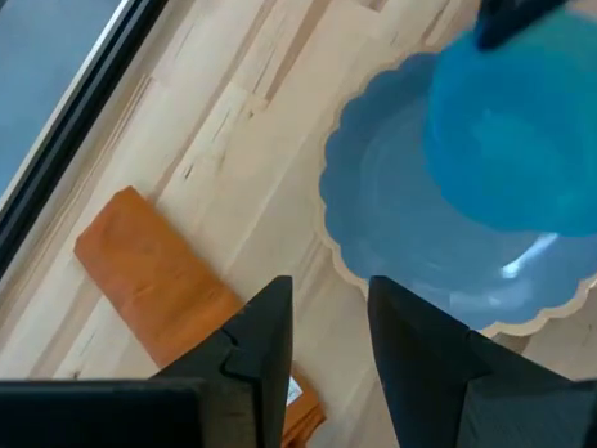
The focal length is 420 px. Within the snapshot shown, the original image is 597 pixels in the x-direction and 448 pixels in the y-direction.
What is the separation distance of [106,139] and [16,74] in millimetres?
1611

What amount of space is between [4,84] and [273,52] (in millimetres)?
1715

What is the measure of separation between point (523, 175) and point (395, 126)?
13.1 centimetres

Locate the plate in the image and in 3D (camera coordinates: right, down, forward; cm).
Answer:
[450, 268], at (11.5, 3.3, 31.3)

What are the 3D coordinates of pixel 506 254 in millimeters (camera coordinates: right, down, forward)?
(155, 23, 309)

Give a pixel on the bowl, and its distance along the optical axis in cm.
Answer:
[548, 125], 22.2 cm

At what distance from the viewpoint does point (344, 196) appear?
0.332 m

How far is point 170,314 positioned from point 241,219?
0.308 feet

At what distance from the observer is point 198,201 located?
0.357 metres

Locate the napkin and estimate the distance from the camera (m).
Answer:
(164,292), 0.327 m

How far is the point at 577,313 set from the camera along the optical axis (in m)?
0.296

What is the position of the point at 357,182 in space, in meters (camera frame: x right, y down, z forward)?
(0.047, -0.033, 0.332)

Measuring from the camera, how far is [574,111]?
220 mm

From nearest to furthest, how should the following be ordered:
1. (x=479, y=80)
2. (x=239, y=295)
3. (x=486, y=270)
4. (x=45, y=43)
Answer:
(x=479, y=80), (x=486, y=270), (x=239, y=295), (x=45, y=43)

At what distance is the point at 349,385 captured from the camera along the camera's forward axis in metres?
0.316

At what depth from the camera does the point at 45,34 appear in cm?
160.6

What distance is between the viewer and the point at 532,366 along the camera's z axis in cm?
6.1

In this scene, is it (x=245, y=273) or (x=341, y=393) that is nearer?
(x=341, y=393)

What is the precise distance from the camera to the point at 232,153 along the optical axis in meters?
0.358

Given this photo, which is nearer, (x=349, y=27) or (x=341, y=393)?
(x=341, y=393)
